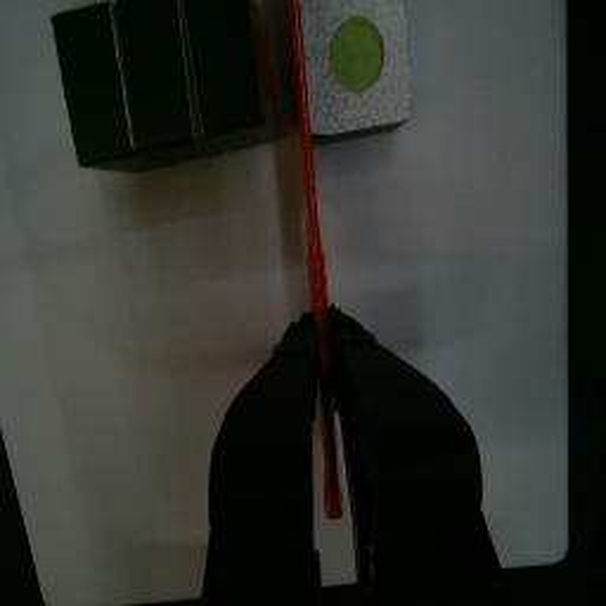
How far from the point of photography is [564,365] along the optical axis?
14.5 centimetres

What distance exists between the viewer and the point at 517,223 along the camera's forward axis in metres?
0.136

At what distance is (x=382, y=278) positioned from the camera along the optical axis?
142 mm

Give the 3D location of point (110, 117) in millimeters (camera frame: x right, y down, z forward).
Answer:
(-56, -40, 105)

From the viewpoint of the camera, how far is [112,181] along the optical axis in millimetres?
141

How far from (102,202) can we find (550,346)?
0.589 feet

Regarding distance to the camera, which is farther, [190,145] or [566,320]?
[566,320]

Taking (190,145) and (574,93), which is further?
(574,93)

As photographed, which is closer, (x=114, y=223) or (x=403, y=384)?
(x=403, y=384)

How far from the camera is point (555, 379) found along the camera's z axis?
0.480ft

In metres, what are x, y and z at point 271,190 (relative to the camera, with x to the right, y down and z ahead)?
(-0.013, -0.032, 0.138)

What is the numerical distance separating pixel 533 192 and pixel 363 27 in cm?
7.7

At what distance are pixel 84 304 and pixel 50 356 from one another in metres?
0.024

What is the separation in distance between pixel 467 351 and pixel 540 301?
3.1 centimetres

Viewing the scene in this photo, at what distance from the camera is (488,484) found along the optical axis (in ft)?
0.509

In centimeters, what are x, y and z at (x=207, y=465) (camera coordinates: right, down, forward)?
(-4.3, 5.2, 16.0)

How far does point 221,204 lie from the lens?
0.460ft

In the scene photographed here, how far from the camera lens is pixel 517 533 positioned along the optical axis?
0.159 meters

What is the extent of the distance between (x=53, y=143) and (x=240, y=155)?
2.83 inches

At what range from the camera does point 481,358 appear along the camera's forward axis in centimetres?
14.6

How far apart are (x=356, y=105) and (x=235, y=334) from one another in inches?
3.10

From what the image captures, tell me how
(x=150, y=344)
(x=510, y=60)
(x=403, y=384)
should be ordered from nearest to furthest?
1. (x=403, y=384)
2. (x=510, y=60)
3. (x=150, y=344)

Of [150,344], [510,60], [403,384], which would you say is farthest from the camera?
[150,344]
